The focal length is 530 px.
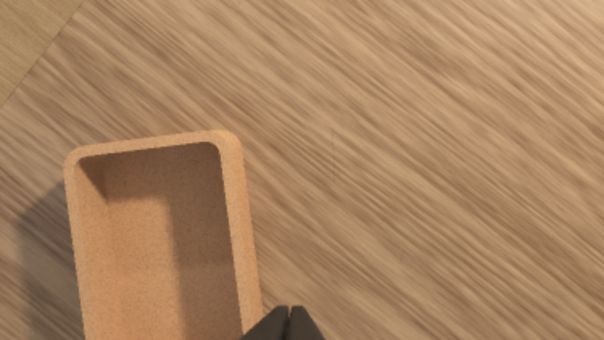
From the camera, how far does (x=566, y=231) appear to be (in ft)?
1.197

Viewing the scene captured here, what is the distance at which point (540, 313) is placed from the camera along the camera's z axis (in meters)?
0.371

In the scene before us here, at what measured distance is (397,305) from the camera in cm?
37.4

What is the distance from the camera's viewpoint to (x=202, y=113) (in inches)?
14.47

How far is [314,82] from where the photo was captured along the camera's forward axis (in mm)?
362

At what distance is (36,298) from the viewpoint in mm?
384

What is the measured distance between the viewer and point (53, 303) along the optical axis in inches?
15.12

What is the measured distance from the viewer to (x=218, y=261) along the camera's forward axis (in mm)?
374

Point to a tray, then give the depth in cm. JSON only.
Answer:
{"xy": [161, 258], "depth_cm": 37.5}
